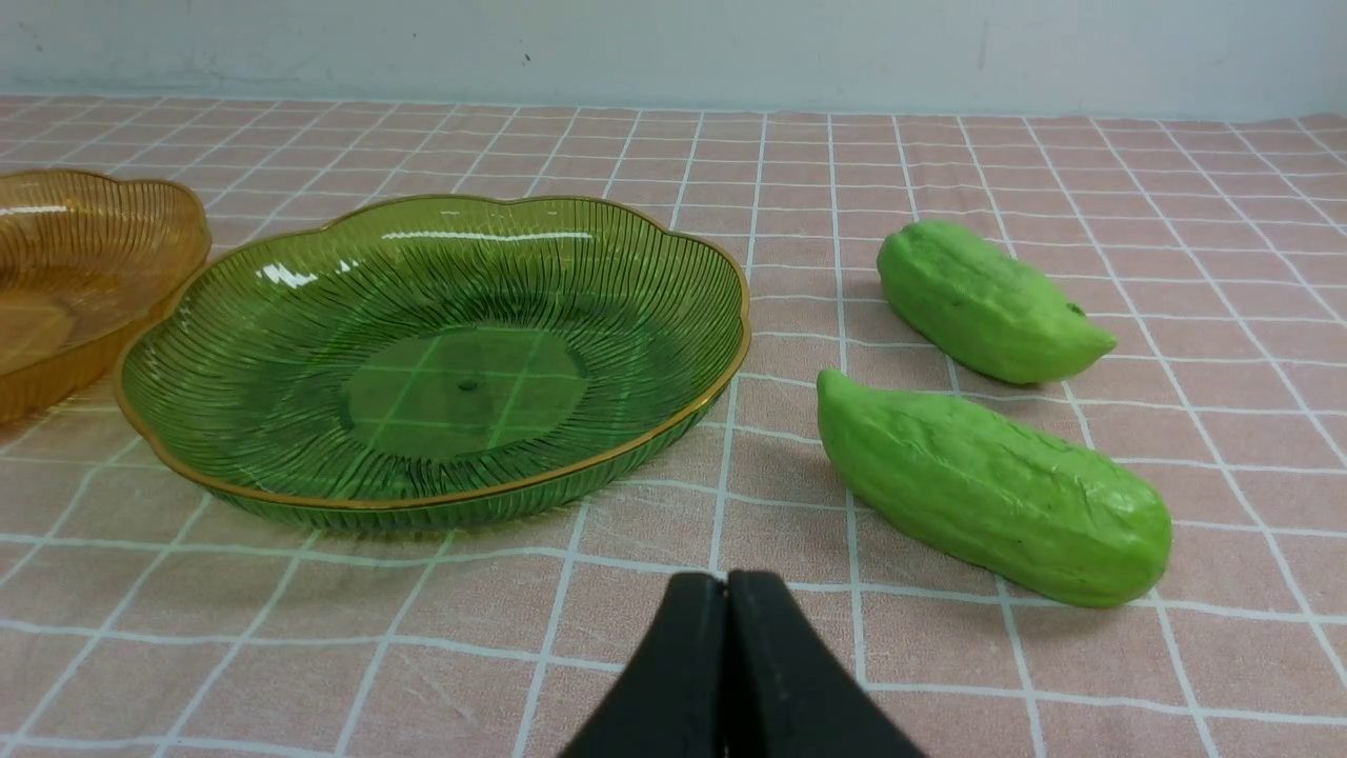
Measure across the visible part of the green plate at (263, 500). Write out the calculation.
Actual size: about 23.9 cm
Edge pixels: (117, 378), (750, 346)
Size in the image = sqrt((750 - 117)^2 + (378 - 346)^2) = 634 px
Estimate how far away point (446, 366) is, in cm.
43.7
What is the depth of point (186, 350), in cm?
39.8
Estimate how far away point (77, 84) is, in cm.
78.6
